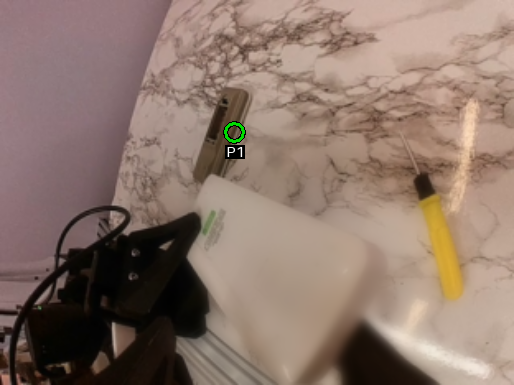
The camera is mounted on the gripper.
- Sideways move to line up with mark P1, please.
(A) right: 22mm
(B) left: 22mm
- B
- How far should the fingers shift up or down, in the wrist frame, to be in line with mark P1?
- up: 2mm
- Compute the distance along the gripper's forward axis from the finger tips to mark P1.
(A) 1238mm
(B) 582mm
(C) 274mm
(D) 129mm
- C
